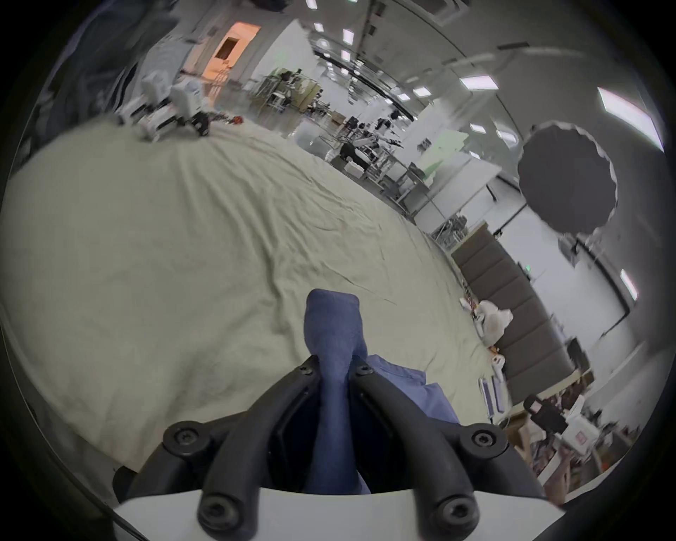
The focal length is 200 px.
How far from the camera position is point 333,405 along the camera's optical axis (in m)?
0.081

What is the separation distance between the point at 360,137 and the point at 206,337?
458.0 centimetres

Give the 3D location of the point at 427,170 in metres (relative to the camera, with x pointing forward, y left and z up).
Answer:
(3.369, -1.765, 1.975)

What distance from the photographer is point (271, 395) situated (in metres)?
0.069

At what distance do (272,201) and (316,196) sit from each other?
0.632ft

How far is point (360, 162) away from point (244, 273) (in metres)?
3.956

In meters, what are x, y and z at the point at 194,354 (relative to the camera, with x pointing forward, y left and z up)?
(0.169, 0.159, -0.092)

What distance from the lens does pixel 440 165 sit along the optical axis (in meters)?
3.230

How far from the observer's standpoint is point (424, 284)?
2.204ft

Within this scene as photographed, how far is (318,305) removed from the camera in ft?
0.440

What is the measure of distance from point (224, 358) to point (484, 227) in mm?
1567

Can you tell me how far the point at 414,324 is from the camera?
0.469 meters

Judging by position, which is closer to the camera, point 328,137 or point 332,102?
point 328,137

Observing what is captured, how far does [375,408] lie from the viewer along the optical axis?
65 millimetres

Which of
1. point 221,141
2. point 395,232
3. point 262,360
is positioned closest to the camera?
point 262,360

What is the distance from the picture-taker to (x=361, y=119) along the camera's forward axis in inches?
211.56

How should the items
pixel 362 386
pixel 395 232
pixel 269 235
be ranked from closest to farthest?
pixel 362 386 < pixel 269 235 < pixel 395 232

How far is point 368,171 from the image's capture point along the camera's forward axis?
4.011 metres

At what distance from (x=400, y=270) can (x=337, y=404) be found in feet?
1.875

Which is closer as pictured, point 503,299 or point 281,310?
point 281,310

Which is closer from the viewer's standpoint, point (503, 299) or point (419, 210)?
point (503, 299)

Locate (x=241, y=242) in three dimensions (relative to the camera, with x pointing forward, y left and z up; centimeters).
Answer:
(30.8, 16.3, 4.7)

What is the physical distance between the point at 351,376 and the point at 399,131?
7.352 m
